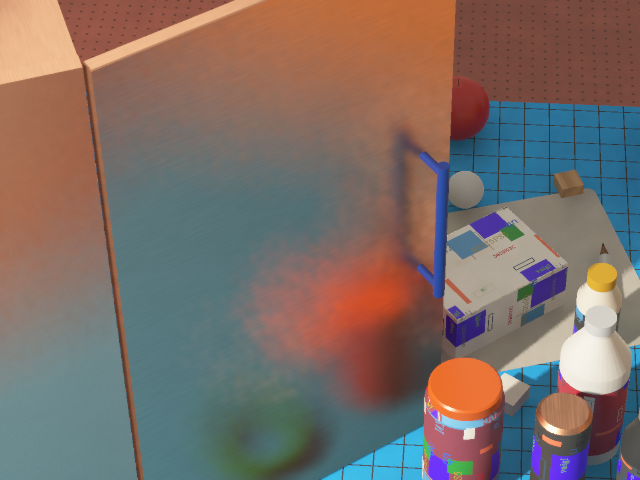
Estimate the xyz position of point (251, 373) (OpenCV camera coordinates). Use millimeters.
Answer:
(-62, 121, 1729)

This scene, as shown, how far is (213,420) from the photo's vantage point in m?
1.739

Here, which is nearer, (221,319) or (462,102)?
(221,319)

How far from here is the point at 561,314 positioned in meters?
2.057

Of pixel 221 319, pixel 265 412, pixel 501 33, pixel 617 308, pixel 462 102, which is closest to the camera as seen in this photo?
pixel 221 319

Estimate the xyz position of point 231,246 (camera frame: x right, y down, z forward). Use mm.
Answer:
(-75, 5, 1608)

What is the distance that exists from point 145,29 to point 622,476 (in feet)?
6.178

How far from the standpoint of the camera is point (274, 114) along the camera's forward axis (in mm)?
1540

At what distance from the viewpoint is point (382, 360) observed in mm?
1835

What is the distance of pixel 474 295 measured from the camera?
6.530 feet

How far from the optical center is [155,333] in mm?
1619

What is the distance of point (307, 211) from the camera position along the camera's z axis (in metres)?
1.637

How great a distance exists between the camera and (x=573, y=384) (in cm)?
183.7

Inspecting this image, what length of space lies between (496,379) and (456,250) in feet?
0.872

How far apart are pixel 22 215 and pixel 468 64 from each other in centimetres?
200.5

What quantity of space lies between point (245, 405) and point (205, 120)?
1.166 feet
